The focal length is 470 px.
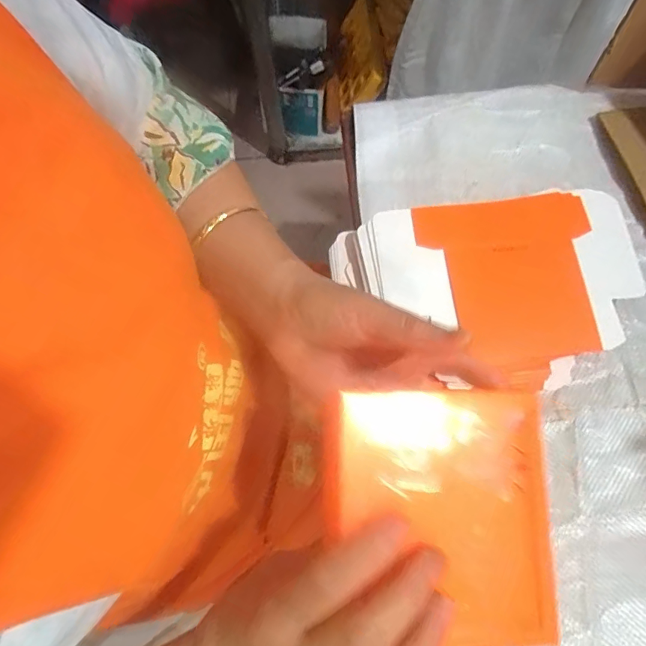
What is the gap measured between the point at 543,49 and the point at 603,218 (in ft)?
2.888

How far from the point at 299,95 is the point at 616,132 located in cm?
84.3

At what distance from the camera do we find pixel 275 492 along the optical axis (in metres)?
0.413

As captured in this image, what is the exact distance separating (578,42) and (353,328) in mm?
1173

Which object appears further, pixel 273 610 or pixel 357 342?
pixel 357 342

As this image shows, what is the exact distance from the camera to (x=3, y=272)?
163mm

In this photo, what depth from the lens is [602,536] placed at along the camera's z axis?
38.7 cm

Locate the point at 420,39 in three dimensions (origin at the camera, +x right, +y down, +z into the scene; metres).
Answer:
(0.220, -0.636, 1.053)

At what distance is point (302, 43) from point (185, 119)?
1.110 m

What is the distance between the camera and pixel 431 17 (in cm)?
100.4

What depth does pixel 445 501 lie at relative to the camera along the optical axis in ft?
0.800

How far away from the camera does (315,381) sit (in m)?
0.292

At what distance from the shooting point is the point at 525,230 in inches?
17.60

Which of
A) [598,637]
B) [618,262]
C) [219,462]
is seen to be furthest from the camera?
[618,262]

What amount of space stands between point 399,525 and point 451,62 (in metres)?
1.133

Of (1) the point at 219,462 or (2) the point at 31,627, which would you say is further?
(1) the point at 219,462

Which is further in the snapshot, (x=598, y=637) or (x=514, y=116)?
(x=514, y=116)

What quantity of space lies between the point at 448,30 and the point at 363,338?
1026 mm

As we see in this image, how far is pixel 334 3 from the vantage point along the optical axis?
4.272 feet

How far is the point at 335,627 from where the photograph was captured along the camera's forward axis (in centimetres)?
21.0

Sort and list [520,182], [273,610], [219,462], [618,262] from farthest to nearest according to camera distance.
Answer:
[520,182] → [618,262] → [219,462] → [273,610]

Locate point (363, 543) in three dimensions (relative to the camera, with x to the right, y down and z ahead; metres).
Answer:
(0.019, 0.101, 0.217)

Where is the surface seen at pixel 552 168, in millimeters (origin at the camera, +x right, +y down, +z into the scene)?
(261, -175, 531)
